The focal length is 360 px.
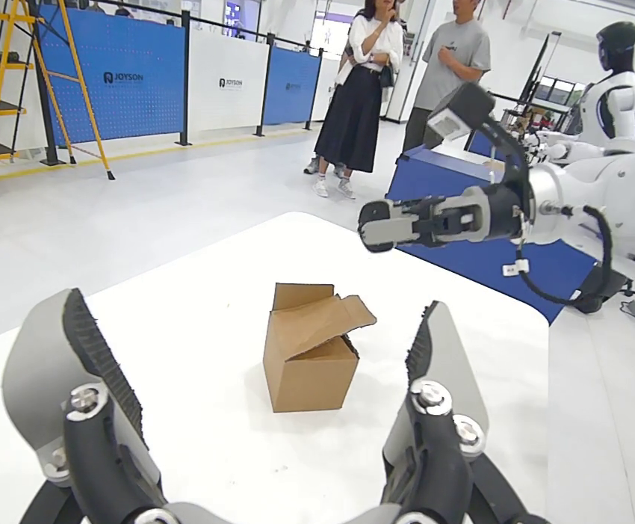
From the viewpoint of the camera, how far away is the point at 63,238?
1755mm

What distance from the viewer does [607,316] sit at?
7.959ft

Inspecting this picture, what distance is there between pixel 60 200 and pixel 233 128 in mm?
2815

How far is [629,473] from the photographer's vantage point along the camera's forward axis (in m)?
1.263

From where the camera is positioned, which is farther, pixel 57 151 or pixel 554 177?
pixel 57 151

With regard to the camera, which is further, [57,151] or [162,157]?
[162,157]

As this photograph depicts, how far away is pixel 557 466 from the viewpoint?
123.0cm

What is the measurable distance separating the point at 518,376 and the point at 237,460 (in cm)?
42.8

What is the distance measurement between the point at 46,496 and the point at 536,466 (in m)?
0.480

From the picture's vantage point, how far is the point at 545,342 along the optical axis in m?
0.628

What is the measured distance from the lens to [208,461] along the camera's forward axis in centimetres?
30.4

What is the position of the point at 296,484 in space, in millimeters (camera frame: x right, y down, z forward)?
(-18, 204, 308)

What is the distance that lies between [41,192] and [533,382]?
106.74 inches

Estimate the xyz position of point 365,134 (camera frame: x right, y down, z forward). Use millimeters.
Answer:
(362, -962, 2883)

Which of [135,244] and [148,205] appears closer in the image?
[135,244]

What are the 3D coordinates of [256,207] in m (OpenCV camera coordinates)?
(-0.449, -0.400, 2.676)

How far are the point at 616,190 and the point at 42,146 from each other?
130.37 inches

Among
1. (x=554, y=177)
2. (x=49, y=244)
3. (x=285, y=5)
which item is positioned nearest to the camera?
(x=554, y=177)

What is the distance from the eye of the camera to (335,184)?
11.483ft

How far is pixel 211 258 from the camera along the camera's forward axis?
0.624 m

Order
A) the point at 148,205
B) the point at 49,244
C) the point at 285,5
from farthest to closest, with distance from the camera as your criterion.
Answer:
1. the point at 285,5
2. the point at 148,205
3. the point at 49,244

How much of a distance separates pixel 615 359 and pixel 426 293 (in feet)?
6.442

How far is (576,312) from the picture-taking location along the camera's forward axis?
237.2 centimetres
